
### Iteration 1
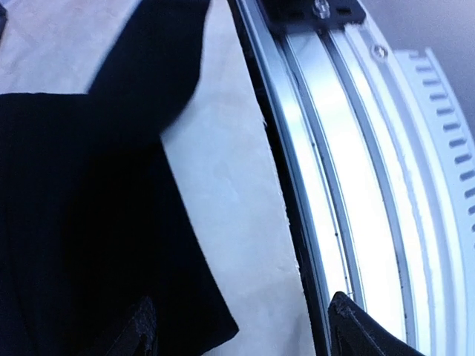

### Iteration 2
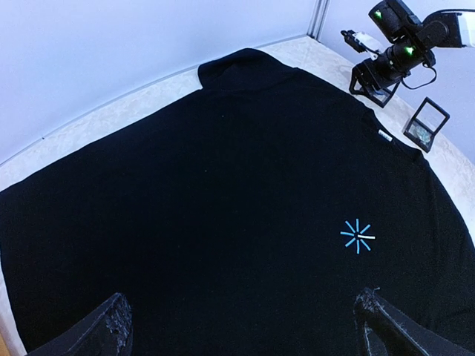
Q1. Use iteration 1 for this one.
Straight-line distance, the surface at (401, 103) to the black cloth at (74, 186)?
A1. The surface at (401, 103) and the black cloth at (74, 186) are 19.7 cm apart.

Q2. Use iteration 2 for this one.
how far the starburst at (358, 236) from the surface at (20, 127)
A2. Measured point to point, the starburst at (358, 236) and the surface at (20, 127) are 57.6 cm apart.

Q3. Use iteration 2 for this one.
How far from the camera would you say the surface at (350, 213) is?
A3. The estimated depth of the surface at (350, 213) from the camera is 34.8 cm.

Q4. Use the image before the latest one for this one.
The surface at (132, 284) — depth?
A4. Seen from the camera, the surface at (132, 284) lies at a depth of 11.7 cm.

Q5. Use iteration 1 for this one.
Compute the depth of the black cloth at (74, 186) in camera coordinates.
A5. The estimated depth of the black cloth at (74, 186) from the camera is 13.0 cm.

